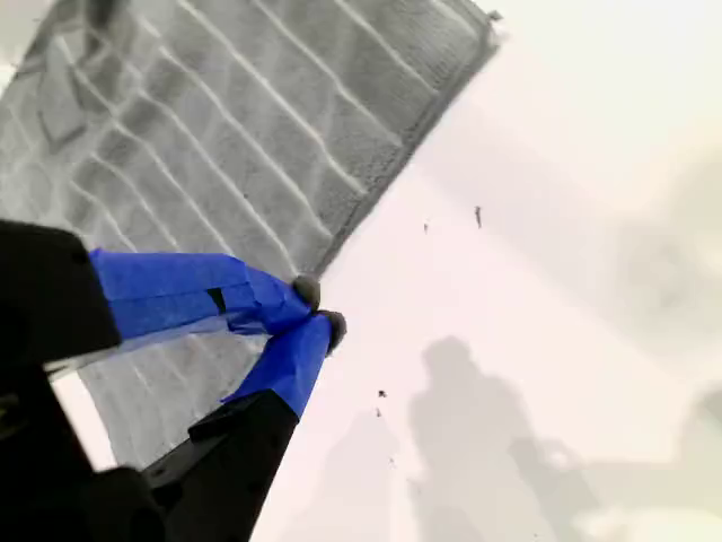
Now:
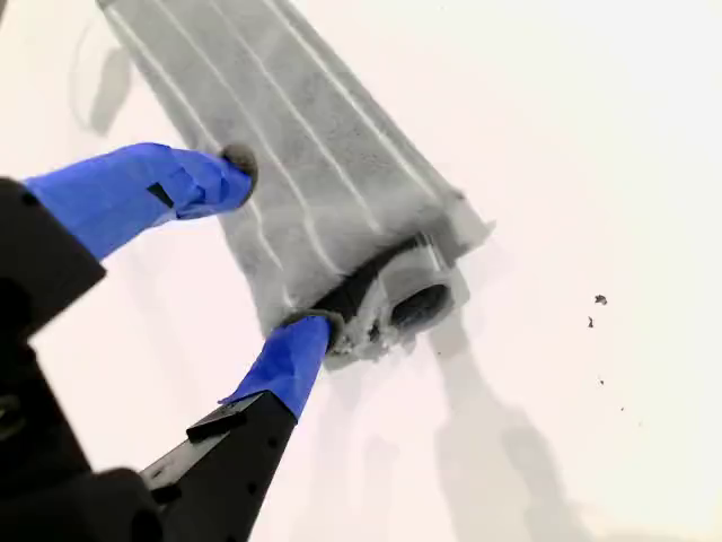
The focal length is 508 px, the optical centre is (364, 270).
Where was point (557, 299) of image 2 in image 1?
[352, 393]
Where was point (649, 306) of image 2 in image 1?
[410, 393]
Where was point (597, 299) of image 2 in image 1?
[380, 393]
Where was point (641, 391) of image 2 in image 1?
[415, 459]
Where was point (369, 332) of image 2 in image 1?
hidden
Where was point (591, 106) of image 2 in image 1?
[351, 243]
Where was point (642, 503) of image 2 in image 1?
out of view
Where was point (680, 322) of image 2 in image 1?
[431, 404]
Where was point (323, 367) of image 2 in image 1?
hidden
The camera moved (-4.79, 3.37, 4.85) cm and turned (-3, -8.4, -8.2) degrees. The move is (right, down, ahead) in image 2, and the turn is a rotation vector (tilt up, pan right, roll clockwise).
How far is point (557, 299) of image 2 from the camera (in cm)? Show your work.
Match in image 1: (352, 393)
Lens distortion: small
With the camera's turn undone = (352, 393) rotated by (3, 8.4, 8.2) degrees = (411, 368)
Parallax in x = 411 - 557 = -146 px
Pixels from centre = 411 - 364 = 47 px
Depth = (focal length * move right - pixels from centre * move ahead) / parallax = (508 * (-4.79) - 47 * 4.85) / (-146) = (-2433.32 - 227.95) / (-146) = -2661.27 / (-146) = 18.2 cm
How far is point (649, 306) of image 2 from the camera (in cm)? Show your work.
Match in image 1: (410, 393)
Lens distortion: small
With the camera's turn undone = (410, 393) rotated by (3, 8.4, 8.2) degrees = (469, 378)
Parallax in x = 469 - 649 = -180 px
Pixels from centre = 469 - 364 = 105 px
Depth = (focal length * move right - pixels from centre * move ahead) / parallax = (508 * (-4.79) - 105 * 4.85) / (-180) = (-2433.32 - 509.25) / (-180) = -2942.57 / (-180) = 16.3 cm
